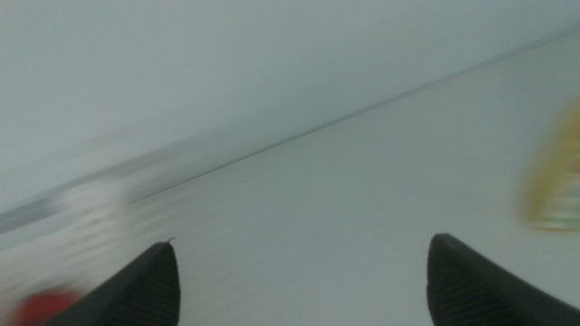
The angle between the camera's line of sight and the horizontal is 51 deg.
